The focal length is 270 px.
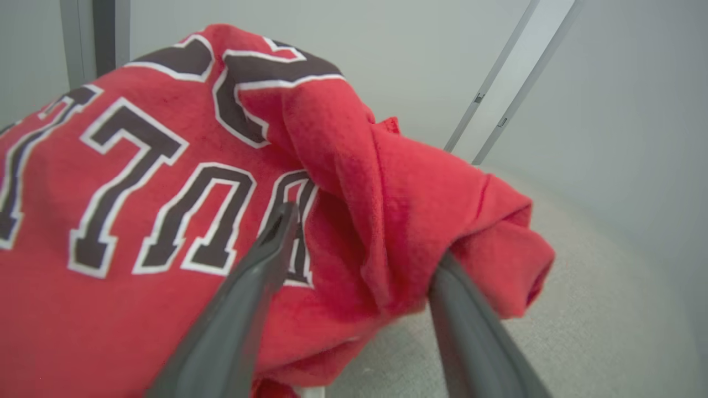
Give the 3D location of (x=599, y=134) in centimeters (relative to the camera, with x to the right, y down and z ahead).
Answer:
(61.9, -15.7, 65.1)

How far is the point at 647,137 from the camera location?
0.588m

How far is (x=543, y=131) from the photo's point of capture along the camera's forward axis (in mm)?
746

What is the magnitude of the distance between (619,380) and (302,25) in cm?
67.5

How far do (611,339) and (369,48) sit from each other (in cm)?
67.4

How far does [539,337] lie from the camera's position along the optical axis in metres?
0.229

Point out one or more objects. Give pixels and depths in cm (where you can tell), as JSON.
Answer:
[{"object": "grey seat", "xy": [597, 310], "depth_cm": 30.2}, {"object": "red jersey", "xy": [138, 232]}]

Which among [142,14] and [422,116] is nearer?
[142,14]

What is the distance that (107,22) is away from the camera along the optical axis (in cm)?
35.6

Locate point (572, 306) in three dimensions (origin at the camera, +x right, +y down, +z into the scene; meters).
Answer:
(0.240, 0.120, 0.286)

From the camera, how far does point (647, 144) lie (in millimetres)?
590

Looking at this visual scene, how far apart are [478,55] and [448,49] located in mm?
86

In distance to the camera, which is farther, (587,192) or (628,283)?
(587,192)

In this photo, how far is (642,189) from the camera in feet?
2.041

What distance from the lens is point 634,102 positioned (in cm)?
58.3

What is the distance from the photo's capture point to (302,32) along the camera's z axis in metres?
0.531

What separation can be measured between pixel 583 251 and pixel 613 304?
0.386 ft

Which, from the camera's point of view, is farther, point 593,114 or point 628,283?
point 593,114
